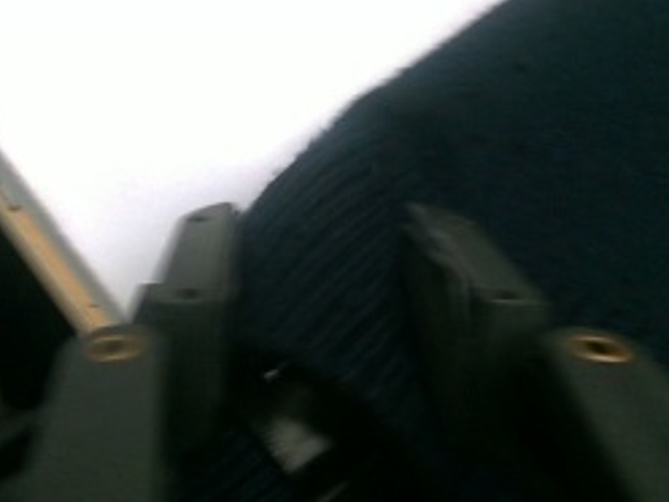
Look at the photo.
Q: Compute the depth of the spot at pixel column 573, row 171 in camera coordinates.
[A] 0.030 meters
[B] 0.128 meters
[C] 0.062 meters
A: B
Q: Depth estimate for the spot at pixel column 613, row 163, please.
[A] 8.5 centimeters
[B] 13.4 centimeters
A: B
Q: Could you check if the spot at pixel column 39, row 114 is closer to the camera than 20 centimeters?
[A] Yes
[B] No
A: A
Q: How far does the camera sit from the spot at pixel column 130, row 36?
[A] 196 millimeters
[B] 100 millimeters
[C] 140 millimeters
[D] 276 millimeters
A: C
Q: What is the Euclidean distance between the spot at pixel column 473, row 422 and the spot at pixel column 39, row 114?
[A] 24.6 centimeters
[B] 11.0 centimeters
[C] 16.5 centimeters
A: B
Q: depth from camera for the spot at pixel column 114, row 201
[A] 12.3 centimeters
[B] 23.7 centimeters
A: A
